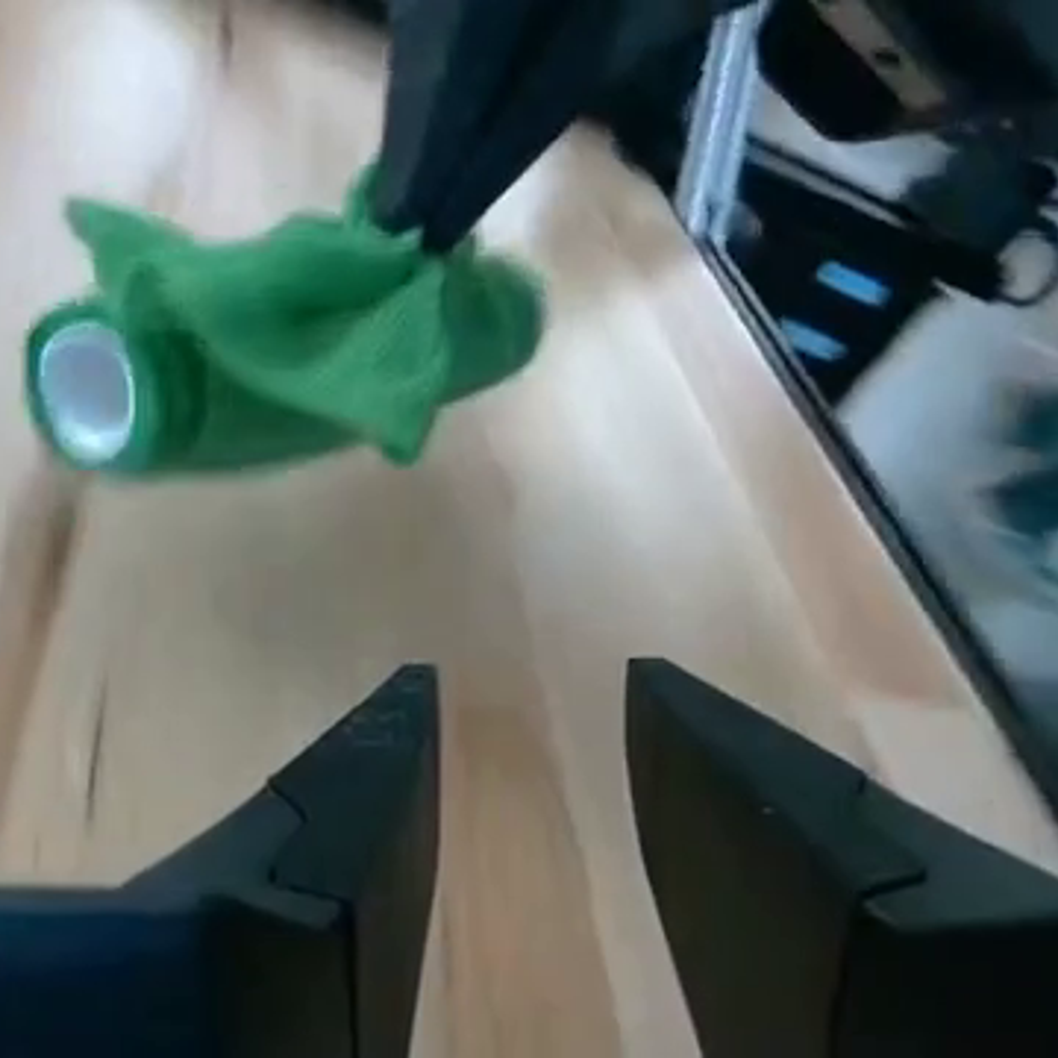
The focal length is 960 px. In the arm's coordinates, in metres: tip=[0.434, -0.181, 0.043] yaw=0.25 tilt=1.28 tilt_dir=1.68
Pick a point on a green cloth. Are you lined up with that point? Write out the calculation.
Green cloth: at (307, 333)
Where the gripper would land, going straight down: (327, 951)
Offset right in the picture ≈ -0.036 m
Offset up in the picture ≈ 0.039 m
Picture right, in the arm's axes = (cos(yaw), sin(yaw)) = (cos(0.25), sin(0.25)) = (0.969, 0.247)
Picture up, in the arm's axes = (-sin(yaw), cos(yaw)) = (-0.247, 0.969)
Move = offset right * picture right + offset up * picture up = -0.036 * (0.969, 0.247) + 0.039 * (-0.247, 0.969) = (-0.045, 0.029) m
Goal = tip + move = (0.434, -0.181) + (-0.045, 0.029) = (0.389, -0.152) m
Length of the move = sqrt((-0.045)^2 + 0.029^2) = 0.054 m
Lined up (within 0.02 m)? 0.054 >= 0.02, so no
